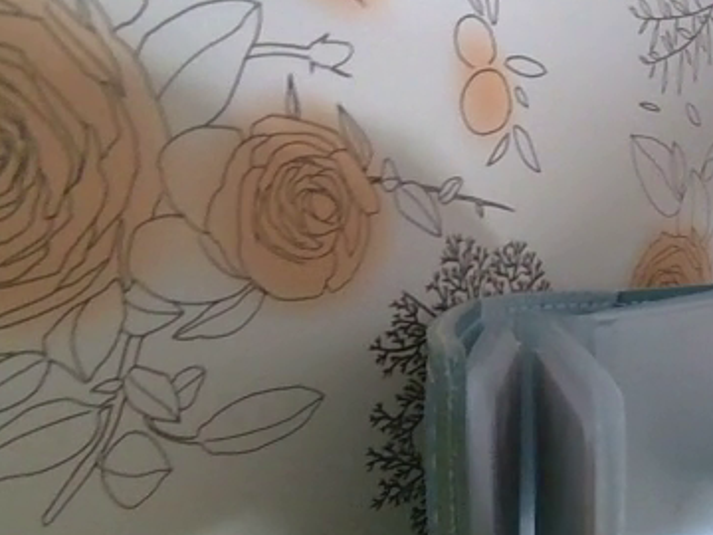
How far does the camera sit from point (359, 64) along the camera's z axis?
119 millimetres

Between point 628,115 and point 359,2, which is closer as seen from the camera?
point 359,2

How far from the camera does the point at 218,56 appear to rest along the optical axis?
0.105 m

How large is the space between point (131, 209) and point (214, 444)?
0.110 feet

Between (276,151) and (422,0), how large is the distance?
0.037 metres

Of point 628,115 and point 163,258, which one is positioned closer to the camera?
point 163,258

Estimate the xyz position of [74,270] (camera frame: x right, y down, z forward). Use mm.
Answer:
(-33, 1, 95)

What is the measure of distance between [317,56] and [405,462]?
0.066 meters

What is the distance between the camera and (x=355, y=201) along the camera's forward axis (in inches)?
4.72

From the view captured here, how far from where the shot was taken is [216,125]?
0.105 m

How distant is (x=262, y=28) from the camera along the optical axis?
0.357ft

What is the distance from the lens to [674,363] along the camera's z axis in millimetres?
148

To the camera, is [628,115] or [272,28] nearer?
[272,28]

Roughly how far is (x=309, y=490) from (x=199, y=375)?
27 millimetres

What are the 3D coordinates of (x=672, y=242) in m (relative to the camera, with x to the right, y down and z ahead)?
(0.075, -0.006, 0.177)

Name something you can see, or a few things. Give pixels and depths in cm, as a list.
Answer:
- card holder (593, 446): 9.5 cm
- flowered table (98, 446): 9.8 cm

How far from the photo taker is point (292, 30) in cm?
11.2

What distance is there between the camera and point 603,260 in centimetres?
16.0
